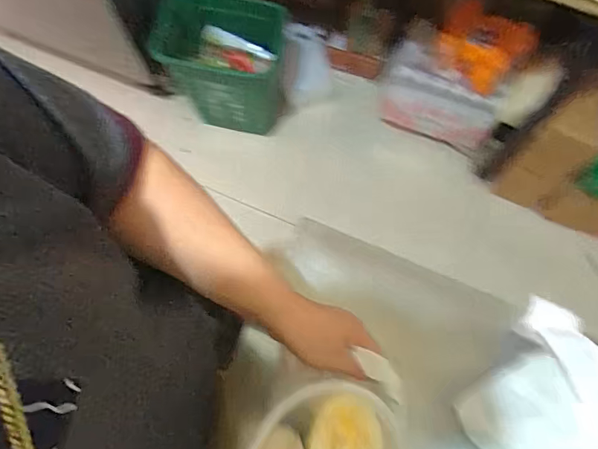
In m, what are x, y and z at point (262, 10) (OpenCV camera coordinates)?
(-0.099, -0.600, 1.195)

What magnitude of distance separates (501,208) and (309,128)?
70.0 cm

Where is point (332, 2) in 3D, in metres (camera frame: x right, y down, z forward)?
(0.108, -0.701, 1.341)

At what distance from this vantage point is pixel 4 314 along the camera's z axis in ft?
0.633

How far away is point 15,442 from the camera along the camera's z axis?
19.0 centimetres

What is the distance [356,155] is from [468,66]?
1.578 ft

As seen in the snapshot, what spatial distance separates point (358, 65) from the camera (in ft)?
4.726

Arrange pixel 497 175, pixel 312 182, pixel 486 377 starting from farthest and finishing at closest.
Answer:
pixel 312 182 > pixel 497 175 > pixel 486 377

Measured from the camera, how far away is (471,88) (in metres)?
1.132

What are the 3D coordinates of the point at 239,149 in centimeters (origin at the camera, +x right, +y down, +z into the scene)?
(-21.3, -27.4, 154.2)

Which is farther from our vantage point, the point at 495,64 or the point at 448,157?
the point at 448,157

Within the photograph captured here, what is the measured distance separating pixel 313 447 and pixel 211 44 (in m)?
1.217

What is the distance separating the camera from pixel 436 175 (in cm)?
142.5

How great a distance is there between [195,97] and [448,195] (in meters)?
0.887

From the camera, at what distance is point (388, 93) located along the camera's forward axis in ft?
4.277

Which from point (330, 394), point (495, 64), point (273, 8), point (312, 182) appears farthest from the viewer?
point (312, 182)

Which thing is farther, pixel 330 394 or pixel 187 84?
pixel 187 84

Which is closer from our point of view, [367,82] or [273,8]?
[273,8]

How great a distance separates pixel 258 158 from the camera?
1.562 meters

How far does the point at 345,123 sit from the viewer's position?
4.772 ft

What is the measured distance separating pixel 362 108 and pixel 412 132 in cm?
18.4

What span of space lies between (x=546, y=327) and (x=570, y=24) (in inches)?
32.12

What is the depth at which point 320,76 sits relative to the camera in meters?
1.471
